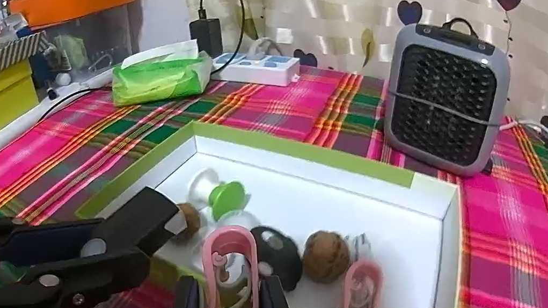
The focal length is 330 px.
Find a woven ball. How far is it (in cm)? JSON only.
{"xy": [327, 254], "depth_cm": 18.4}
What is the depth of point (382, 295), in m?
0.18
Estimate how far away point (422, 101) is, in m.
0.25
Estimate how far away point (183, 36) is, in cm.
65.5
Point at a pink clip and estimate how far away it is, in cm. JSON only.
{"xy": [232, 239], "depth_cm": 13.0}
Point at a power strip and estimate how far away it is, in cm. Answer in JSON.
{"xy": [264, 70], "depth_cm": 45.4}
